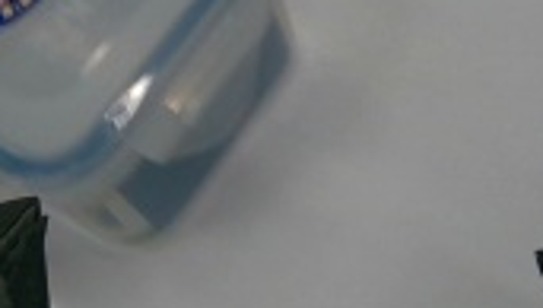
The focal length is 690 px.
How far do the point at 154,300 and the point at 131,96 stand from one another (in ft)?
0.191

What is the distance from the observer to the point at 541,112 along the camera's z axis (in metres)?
0.176

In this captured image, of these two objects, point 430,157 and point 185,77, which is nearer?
point 185,77

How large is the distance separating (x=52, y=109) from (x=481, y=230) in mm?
103

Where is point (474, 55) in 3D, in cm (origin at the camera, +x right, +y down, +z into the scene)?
(5.4, -2.6, 19.0)

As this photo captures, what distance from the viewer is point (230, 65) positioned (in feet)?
0.532

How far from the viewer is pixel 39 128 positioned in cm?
15.0

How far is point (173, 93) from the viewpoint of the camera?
15.1 cm

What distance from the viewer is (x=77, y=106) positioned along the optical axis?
0.151 m

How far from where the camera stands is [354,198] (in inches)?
6.99

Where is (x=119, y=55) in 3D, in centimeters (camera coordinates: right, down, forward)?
(-3.4, -2.2, 15.5)

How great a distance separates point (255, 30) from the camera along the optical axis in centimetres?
16.7

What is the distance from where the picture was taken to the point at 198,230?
185 mm

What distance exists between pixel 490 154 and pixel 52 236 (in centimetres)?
12.2

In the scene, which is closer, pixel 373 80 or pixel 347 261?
pixel 347 261

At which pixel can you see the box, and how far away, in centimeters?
(58, 23), 16.5 centimeters

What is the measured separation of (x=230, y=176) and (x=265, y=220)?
0.059ft

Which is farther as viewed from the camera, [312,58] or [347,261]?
[312,58]
